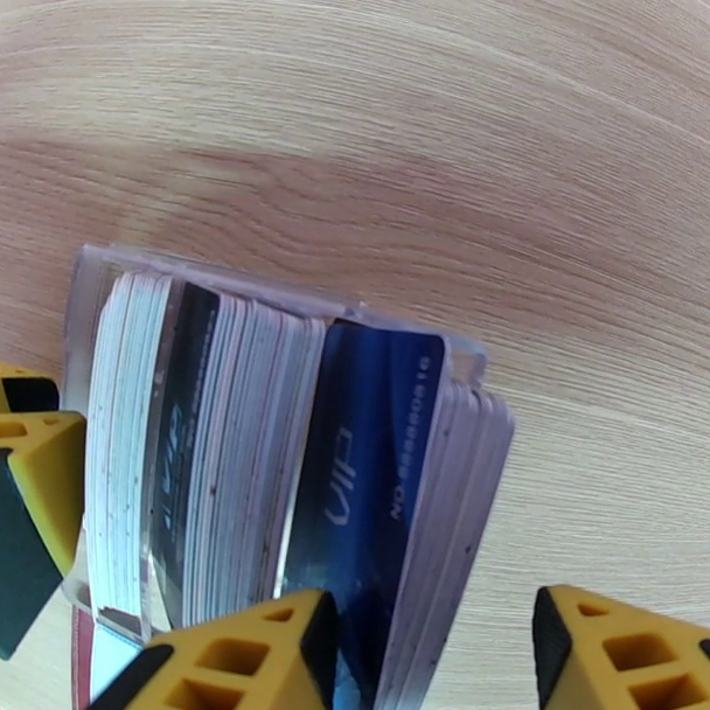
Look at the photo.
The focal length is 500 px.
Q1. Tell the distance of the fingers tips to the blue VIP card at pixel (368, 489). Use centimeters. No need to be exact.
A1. It measures 3 centimeters.

